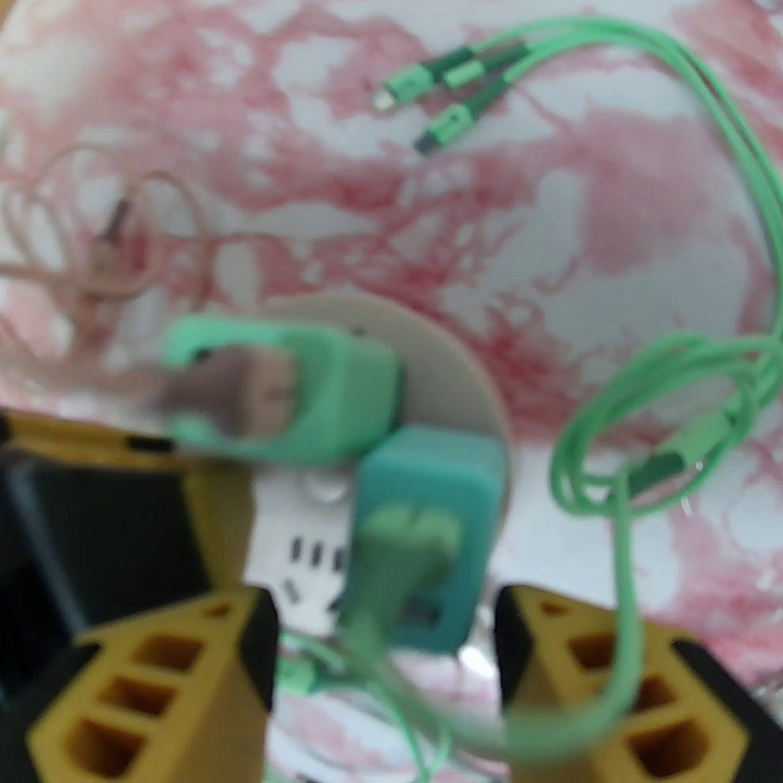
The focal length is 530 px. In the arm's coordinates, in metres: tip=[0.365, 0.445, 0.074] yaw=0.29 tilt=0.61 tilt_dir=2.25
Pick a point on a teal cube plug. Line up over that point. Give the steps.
Teal cube plug: pixel (439, 475)
Where the gripper would land: (452, 531)
Gap right in the picture: about 0.007 m (as if seen from straight overhead; perspective puts the point's pixel left of the landing spot)
Gap up in the picture: about 0.028 m
Picture right, in the arm's axes = (cos(yaw), sin(yaw)) = (cos(0.29), sin(0.29)) = (0.958, 0.286)
Picture up, in the arm's axes = (-sin(yaw), cos(yaw)) = (-0.286, 0.958)
Move = gap right * picture right + gap up * picture up = 0.007 * (0.958, 0.286) + 0.028 * (-0.286, 0.958) = (-0.001, 0.029) m
Target = tip + move = (0.365, 0.445) + (-0.001, 0.029) = (0.364, 0.474) m
Distance to move = sqrt((-0.001)^2 + 0.029^2) = 0.029 m
Lined up before the move (within 0.02 m)? 0.029 >= 0.02, so no
